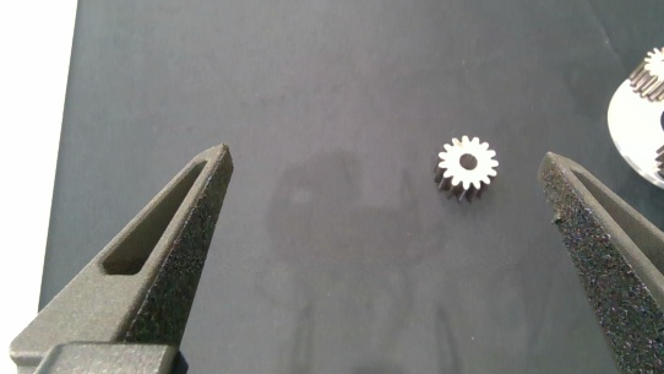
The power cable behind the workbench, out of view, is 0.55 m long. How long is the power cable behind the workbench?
The power cable is 0.55 m long.
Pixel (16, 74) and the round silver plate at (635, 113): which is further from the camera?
Pixel (16, 74)
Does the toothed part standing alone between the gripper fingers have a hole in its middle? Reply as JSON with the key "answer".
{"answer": "yes"}
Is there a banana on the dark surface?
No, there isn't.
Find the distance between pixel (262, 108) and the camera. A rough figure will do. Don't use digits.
Four hundred four millimetres
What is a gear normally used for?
A gear is normally used to pass turning motion from one part of a machine to another.
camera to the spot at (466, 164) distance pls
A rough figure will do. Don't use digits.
Three hundred forty-five millimetres
